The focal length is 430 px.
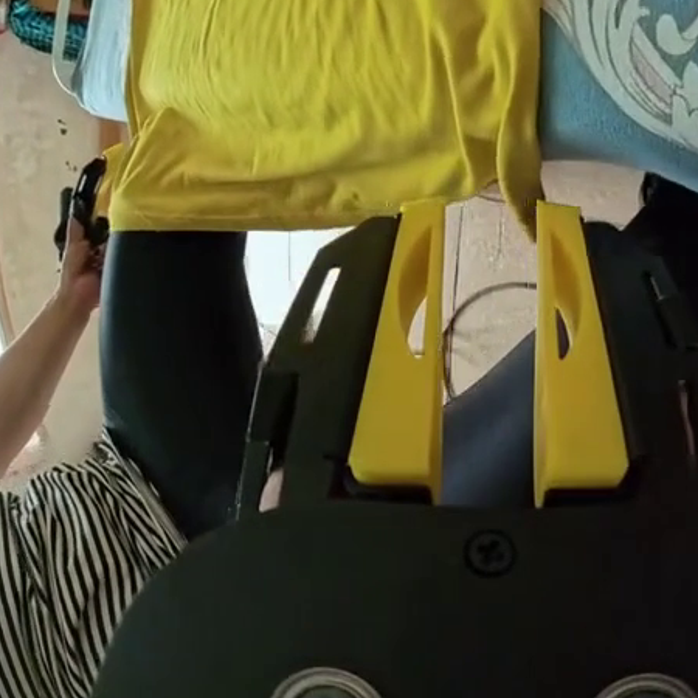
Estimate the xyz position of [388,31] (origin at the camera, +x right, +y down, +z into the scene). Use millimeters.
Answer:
(12, -170, 196)

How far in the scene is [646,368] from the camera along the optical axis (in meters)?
0.065

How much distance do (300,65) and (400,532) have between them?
0.291m

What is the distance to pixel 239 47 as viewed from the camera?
0.304 meters

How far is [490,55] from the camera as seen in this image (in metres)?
0.159

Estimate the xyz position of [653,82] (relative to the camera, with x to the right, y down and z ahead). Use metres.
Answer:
(0.115, -0.100, 0.116)

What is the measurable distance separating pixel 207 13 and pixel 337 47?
0.224m

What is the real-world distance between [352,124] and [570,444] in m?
0.239

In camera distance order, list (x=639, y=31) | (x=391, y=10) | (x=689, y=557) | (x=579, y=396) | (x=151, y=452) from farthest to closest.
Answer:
(x=151, y=452), (x=391, y=10), (x=639, y=31), (x=579, y=396), (x=689, y=557)

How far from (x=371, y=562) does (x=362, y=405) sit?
0.092 ft

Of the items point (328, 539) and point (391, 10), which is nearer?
point (328, 539)

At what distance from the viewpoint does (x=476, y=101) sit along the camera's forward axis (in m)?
0.174

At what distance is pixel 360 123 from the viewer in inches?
9.43

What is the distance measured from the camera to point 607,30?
11.8 centimetres

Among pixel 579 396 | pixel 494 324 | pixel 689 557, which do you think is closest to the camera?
pixel 689 557

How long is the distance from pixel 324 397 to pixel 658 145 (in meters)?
0.171

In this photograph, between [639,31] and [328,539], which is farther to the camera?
[639,31]

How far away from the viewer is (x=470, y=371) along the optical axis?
1.046 meters

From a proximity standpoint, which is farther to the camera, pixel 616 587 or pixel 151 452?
pixel 151 452

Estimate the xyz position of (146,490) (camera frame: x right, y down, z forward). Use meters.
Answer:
(-0.189, 0.135, 0.391)

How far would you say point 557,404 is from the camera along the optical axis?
2.65 inches

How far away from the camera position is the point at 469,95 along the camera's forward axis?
0.174 meters

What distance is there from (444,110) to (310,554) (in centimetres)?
20.7
